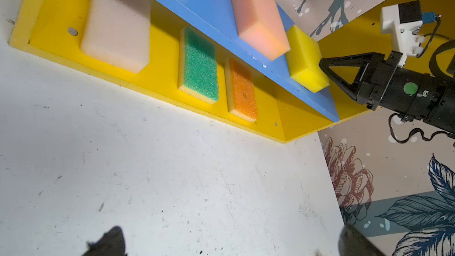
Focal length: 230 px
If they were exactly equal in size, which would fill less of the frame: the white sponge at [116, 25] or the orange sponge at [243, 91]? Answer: The orange sponge.
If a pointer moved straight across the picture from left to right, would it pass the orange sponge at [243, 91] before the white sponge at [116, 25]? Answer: No.
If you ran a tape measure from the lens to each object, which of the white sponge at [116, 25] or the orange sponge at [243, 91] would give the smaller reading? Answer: The white sponge.
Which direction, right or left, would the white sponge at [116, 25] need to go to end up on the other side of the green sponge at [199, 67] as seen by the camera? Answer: Right.
